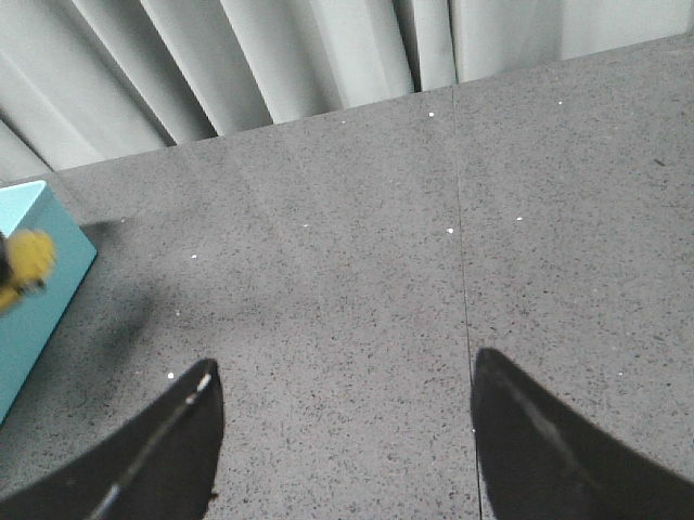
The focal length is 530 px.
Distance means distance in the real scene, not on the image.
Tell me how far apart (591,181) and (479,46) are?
220 millimetres

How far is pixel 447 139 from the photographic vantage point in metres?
0.567

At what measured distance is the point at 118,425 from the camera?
448mm

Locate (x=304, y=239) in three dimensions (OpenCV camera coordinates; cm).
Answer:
(-3.9, -0.7, 53.2)

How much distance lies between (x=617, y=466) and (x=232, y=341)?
42.6cm

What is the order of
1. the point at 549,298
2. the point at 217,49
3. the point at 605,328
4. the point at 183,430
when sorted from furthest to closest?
the point at 217,49
the point at 549,298
the point at 605,328
the point at 183,430

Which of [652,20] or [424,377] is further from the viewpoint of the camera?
[652,20]

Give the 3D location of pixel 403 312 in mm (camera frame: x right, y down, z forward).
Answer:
(49, 53, 435)

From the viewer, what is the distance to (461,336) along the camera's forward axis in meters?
0.404

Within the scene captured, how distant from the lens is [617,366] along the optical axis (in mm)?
353

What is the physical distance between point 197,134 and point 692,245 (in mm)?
603

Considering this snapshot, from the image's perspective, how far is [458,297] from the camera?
428 mm

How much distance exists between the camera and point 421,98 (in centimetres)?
63.3

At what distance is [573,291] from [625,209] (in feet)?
0.303

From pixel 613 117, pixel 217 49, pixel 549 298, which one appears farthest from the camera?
pixel 217 49

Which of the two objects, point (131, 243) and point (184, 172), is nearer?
point (131, 243)

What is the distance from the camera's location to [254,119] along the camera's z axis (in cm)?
74.5

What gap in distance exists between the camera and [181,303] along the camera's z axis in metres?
0.525

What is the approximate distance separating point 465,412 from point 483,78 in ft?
1.334

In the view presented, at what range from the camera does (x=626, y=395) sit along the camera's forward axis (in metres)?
0.339

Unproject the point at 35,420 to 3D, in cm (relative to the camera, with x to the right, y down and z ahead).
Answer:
(-27.4, 15.5, 48.0)

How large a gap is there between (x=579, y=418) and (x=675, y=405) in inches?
11.86

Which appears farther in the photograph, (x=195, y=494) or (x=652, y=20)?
(x=652, y=20)
